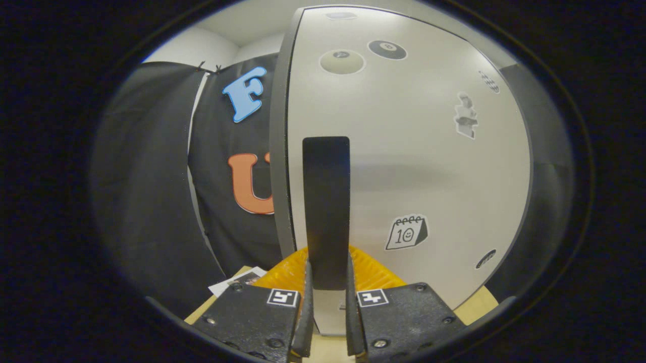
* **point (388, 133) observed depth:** 0.127 m
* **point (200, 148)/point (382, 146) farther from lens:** point (200, 148)
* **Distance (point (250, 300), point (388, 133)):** 0.162 m
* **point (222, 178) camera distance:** 0.702 m
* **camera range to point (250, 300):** 0.054 m
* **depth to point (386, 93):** 0.119 m
